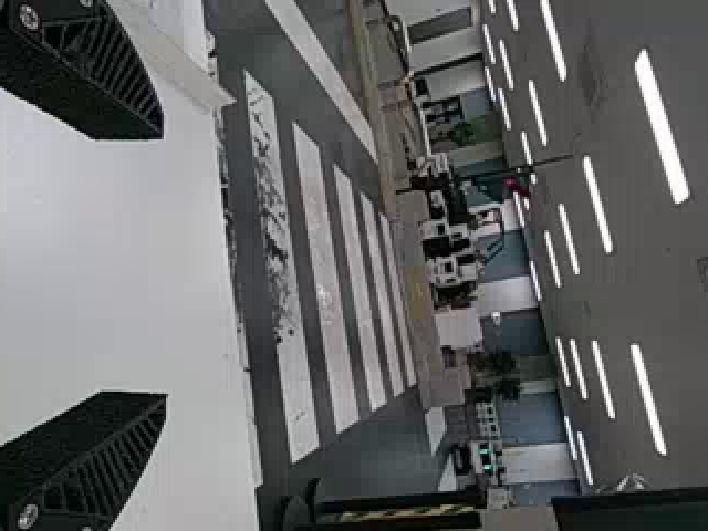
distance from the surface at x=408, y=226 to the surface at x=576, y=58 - 3.2 m
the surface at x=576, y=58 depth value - 5.9 m
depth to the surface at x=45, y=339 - 0.4 m
